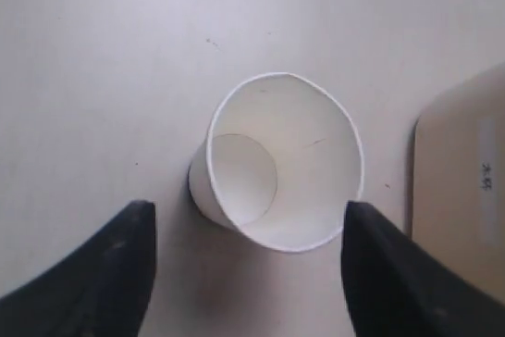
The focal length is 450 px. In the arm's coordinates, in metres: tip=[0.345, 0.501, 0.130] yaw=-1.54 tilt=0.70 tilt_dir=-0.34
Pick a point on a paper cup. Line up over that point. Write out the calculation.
Paper cup: pixel (280, 158)
Where the gripper would land: (172, 240)
Offset right in the image ≈ 0.057 m
Offset up in the image ≈ 0.047 m
Image right, in the arm's axes = (cos(yaw), sin(yaw)) = (cos(-1.54), sin(-1.54)) = (0.031, -1.000)
Image up, in the arm's axes = (-sin(yaw), cos(yaw)) = (1.000, 0.031)
Move = offset right · image right + offset up · image up = 0.057 · (0.031, -1.000) + 0.047 · (1.000, 0.031) = (0.049, -0.056) m
Target = tip + move = (0.345, 0.501) + (0.049, -0.056) = (0.394, 0.445) m
Length of the move = √(0.049² + (-0.056)²) = 0.074 m
Already lined up (within 0.02 m)? 0.074 ≥ 0.02, so no
